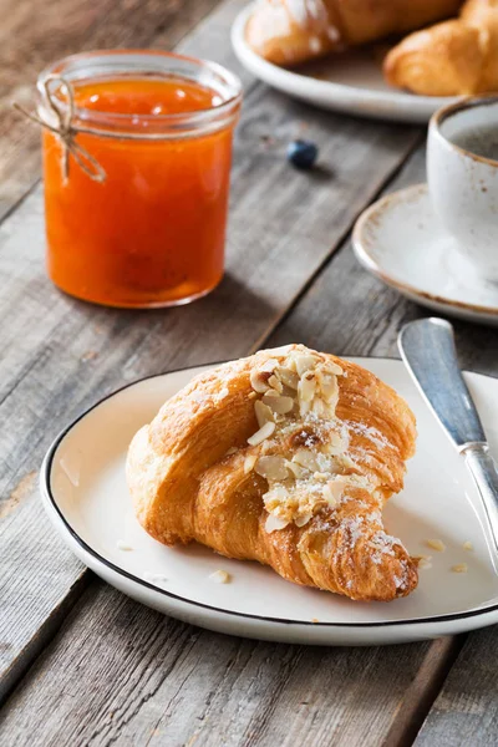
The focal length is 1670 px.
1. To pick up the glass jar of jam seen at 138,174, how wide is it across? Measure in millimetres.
77mm
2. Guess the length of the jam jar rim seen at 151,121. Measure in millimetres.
I'd guess 83mm.
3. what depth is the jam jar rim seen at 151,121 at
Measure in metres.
Its depth is about 0.678m.
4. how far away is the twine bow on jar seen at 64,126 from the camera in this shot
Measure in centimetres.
The twine bow on jar seen at 64,126 sits about 68.0cm away.
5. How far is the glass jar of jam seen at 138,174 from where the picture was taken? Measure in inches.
27.0in.
